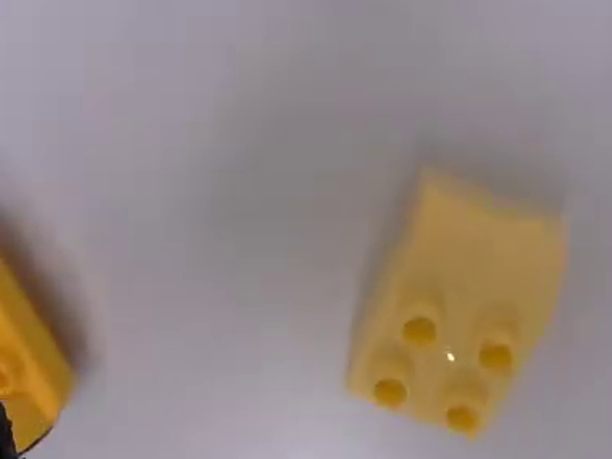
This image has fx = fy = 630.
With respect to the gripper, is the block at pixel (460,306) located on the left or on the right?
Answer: right
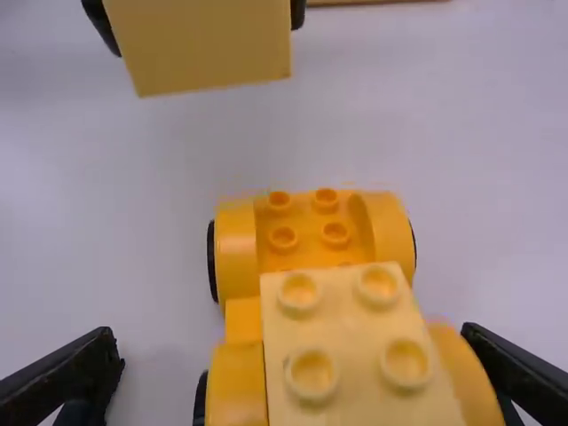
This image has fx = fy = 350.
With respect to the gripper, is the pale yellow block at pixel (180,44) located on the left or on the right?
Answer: left
